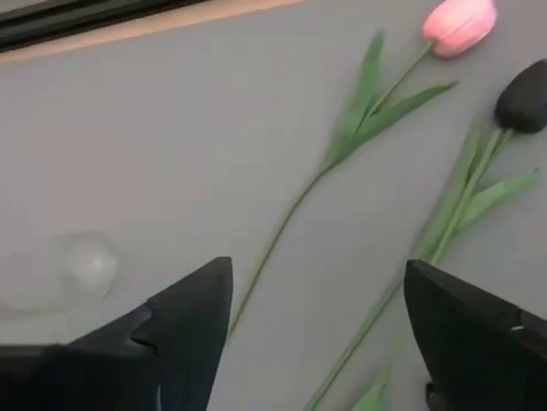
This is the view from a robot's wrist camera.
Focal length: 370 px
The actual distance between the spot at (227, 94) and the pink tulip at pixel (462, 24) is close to 175 millimeters.
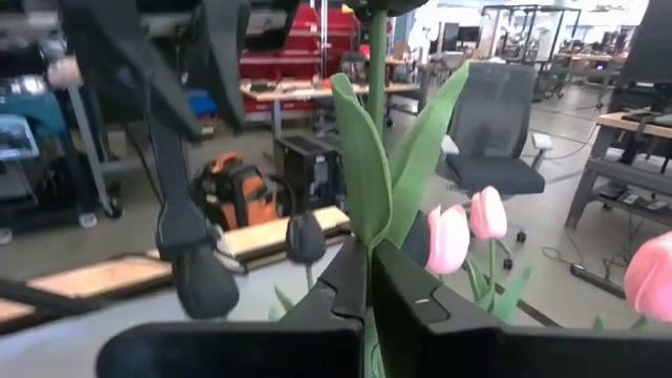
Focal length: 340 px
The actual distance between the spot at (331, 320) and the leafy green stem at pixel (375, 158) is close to 63 millimeters.
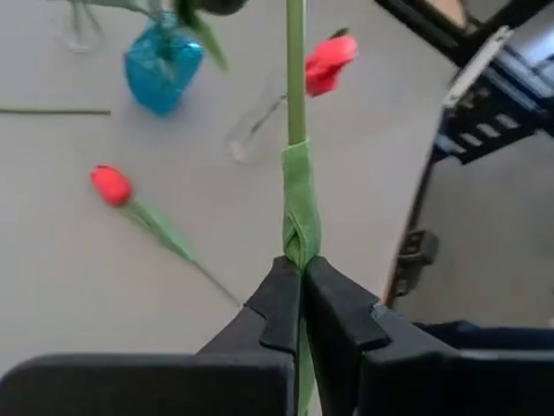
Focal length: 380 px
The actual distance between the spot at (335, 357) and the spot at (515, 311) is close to 1848 millimeters.
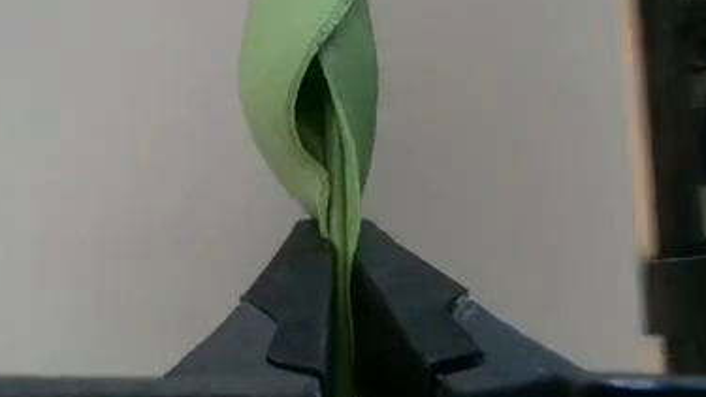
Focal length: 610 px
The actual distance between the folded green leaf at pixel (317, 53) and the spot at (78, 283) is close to 134 millimeters.
